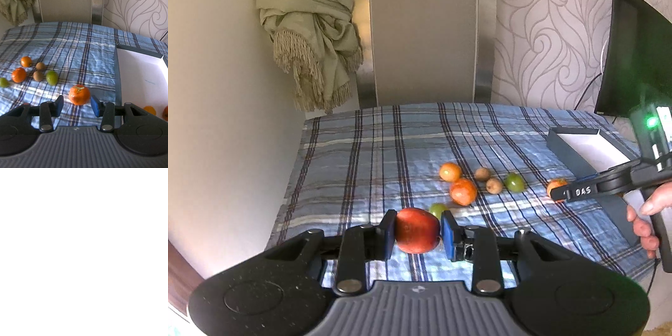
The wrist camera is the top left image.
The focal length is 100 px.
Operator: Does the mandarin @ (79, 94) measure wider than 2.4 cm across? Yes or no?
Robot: yes
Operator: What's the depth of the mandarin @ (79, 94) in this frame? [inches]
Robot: 7.0 in
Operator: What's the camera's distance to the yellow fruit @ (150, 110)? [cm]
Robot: 13.8 cm
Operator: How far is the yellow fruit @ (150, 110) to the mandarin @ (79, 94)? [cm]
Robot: 13.2 cm
